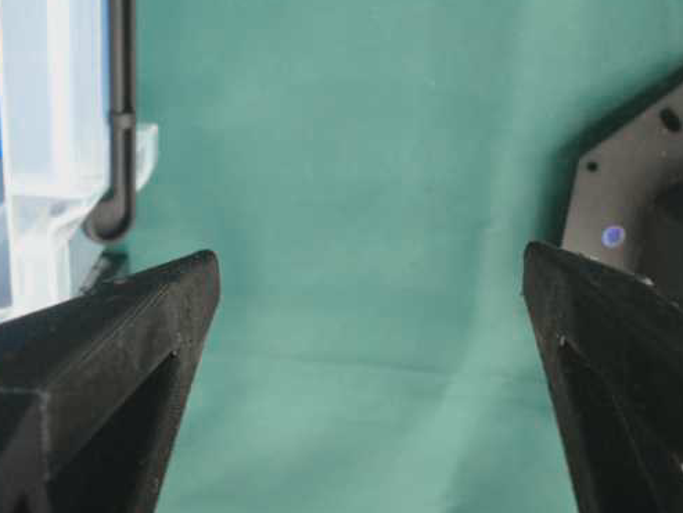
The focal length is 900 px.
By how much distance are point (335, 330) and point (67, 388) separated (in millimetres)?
374

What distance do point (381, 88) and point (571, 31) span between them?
0.296 feet

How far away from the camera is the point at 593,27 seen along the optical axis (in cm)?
40.3

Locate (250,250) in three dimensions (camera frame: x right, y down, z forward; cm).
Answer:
(-4.6, -0.3, 45.3)

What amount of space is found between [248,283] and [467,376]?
0.126 meters

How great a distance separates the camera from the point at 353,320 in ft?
1.534

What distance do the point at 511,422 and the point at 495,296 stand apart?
0.251 feet

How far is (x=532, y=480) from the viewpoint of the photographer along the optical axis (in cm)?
50.2

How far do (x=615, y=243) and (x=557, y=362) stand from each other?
0.996ft

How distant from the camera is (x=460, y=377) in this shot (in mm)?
479

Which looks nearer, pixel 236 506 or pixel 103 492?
pixel 103 492

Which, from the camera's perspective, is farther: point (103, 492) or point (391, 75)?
point (391, 75)

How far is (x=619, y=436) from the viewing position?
0.124 metres

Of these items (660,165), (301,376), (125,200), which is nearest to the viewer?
(125,200)

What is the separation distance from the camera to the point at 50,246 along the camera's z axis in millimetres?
278

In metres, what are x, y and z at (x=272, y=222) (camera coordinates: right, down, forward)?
(-0.034, -0.017, 0.447)

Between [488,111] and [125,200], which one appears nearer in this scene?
[125,200]

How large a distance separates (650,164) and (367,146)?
13.1cm

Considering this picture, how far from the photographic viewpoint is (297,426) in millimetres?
493

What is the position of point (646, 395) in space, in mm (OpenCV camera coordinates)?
(34, 16, 100)

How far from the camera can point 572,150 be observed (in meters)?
0.427

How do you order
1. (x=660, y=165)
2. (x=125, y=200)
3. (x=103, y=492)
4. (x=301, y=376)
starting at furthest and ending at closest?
1. (x=301, y=376)
2. (x=660, y=165)
3. (x=125, y=200)
4. (x=103, y=492)

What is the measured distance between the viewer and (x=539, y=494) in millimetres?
506
